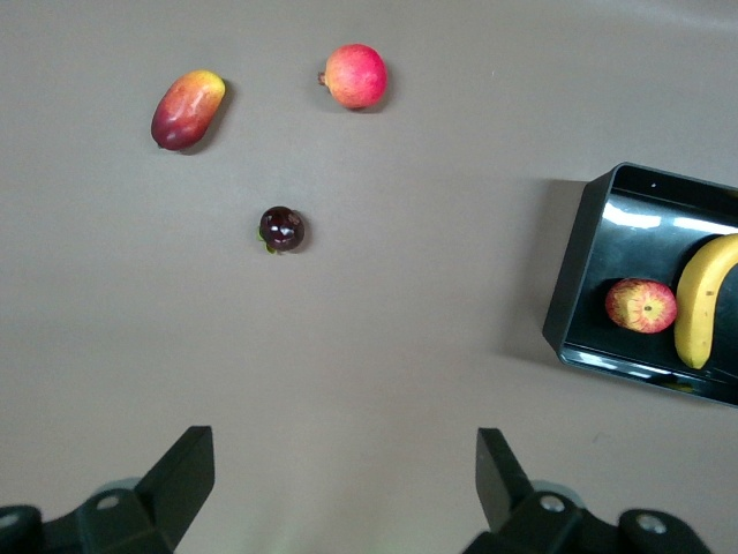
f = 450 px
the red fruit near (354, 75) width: 8 cm
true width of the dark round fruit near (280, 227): 6 cm
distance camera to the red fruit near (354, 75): 54 cm
